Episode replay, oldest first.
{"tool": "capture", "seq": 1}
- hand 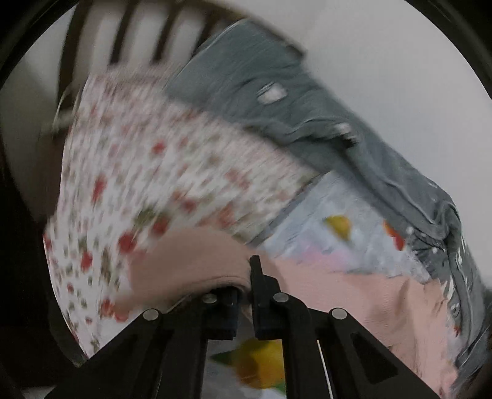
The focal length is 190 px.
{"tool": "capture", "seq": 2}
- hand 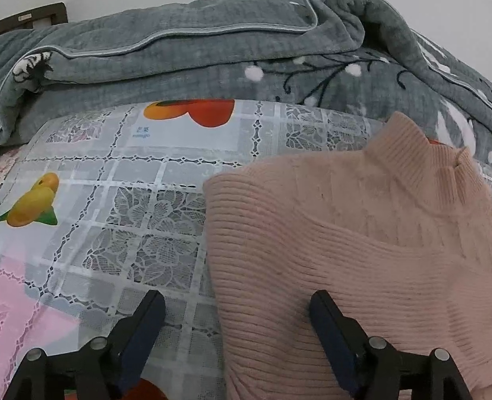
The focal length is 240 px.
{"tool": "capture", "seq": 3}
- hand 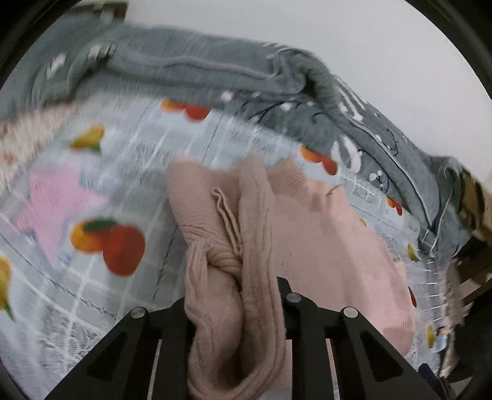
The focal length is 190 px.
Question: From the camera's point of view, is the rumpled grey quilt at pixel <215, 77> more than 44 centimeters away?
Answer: no

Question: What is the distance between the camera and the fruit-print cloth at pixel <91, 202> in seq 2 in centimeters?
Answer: 15.7 centimeters

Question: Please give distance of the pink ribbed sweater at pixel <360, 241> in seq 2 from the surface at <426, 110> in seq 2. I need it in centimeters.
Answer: 21.8 centimeters

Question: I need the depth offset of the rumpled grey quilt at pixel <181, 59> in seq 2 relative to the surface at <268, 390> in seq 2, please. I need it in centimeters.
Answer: 15.3 centimeters

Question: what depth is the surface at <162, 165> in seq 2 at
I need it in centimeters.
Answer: 17.8 centimeters

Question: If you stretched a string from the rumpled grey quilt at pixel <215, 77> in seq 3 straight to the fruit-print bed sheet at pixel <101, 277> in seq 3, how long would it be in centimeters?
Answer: 34.7 centimeters

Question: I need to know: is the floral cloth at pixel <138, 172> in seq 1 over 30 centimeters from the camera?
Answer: no

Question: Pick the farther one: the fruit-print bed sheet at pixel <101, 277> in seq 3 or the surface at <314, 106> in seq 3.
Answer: the surface at <314, 106> in seq 3

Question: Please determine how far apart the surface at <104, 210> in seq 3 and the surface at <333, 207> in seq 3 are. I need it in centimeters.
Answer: 30.4 centimeters

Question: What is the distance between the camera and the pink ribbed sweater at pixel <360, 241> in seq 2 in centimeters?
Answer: 12.9 centimeters

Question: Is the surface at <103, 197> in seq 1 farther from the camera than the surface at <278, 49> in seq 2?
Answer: no

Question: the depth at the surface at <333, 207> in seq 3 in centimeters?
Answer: 26.7 centimeters

